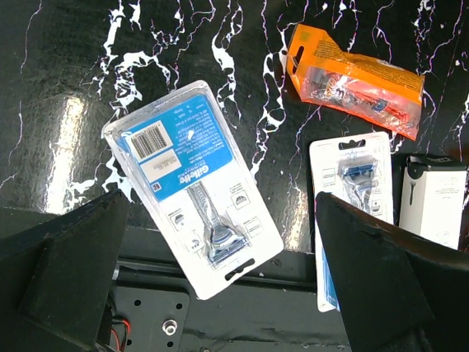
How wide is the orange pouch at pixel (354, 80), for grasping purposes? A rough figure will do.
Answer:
Approximately 58 mm.
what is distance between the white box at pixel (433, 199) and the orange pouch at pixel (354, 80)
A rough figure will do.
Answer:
Approximately 163 mm.
